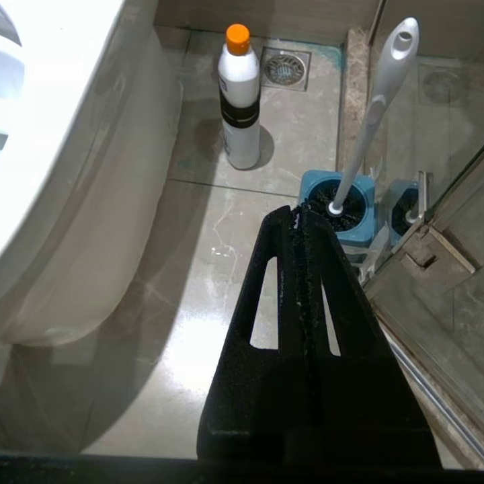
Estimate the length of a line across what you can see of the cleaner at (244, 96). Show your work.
True size ≈ 6.0 cm
Edge pixels: (220, 97), (260, 96)
Apparent size = √((260 − 220)² + (97 − 96)²) = 40 px
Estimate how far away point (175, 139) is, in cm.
83.6
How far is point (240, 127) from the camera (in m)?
0.69
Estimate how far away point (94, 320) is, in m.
0.68
